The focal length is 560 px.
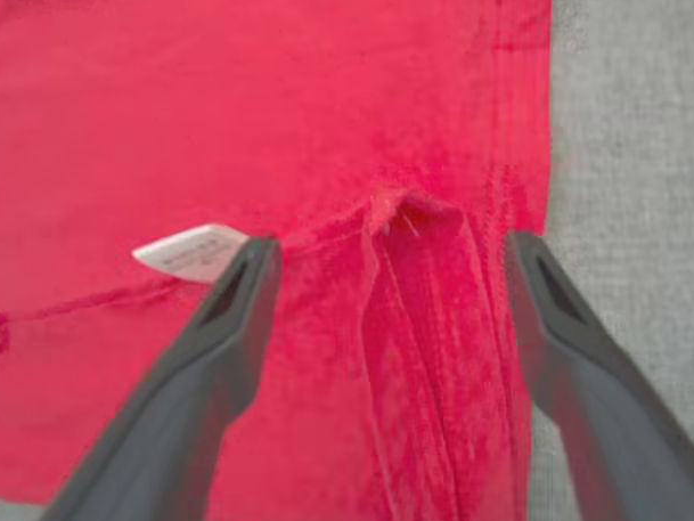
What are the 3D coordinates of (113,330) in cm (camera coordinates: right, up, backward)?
(-8.4, -2.5, -20.9)

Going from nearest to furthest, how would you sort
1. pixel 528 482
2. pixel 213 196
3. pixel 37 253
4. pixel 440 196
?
pixel 528 482 < pixel 440 196 < pixel 213 196 < pixel 37 253

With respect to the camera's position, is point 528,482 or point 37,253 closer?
point 528,482

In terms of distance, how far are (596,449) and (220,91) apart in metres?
0.192

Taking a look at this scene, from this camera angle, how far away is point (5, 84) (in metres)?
0.272

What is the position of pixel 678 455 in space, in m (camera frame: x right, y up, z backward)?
(0.037, -0.022, -0.063)

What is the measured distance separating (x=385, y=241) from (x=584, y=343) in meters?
0.096

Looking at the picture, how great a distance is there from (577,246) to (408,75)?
81 mm

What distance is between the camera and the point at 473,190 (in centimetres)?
16.9

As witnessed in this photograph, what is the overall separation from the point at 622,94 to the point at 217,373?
147 mm

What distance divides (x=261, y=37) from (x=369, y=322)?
0.414ft

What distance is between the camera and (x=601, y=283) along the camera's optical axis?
0.503 feet

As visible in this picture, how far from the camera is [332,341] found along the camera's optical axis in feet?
0.585

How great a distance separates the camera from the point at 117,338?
20.7 cm

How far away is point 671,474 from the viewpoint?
0.062 metres

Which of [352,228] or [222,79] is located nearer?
[352,228]

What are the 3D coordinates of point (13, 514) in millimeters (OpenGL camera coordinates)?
(-121, -92, -214)

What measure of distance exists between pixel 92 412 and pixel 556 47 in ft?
0.660

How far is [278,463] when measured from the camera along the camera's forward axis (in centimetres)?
17.7

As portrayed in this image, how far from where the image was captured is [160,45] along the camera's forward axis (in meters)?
0.240

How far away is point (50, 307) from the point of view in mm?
222

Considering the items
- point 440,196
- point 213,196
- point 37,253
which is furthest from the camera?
point 37,253

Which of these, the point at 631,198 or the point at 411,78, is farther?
the point at 411,78
